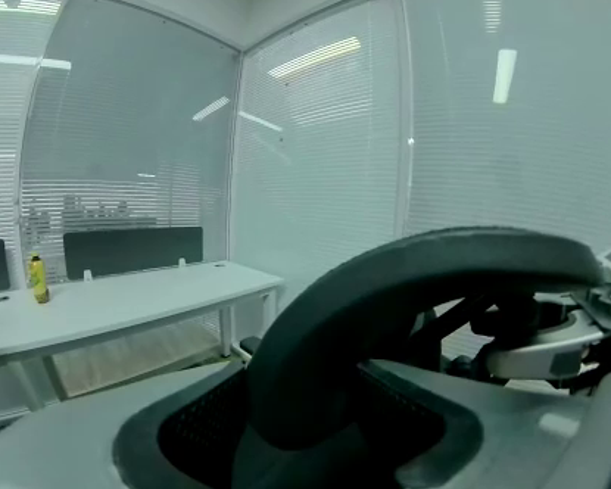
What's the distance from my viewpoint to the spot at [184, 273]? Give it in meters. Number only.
1.175
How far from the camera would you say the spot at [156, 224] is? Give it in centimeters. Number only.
116.1
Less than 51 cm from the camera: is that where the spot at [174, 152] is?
No
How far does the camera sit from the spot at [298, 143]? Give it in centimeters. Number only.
116.5
